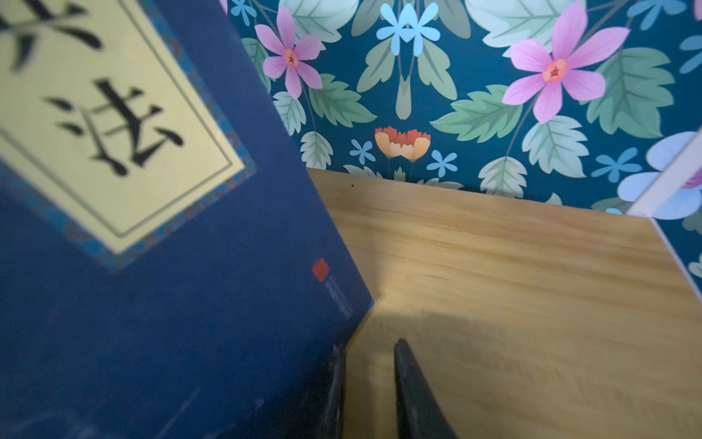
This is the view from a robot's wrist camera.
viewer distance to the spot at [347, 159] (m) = 0.317
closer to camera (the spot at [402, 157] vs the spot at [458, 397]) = spot at [458, 397]
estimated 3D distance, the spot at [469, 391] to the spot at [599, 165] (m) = 0.245
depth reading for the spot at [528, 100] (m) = 0.214
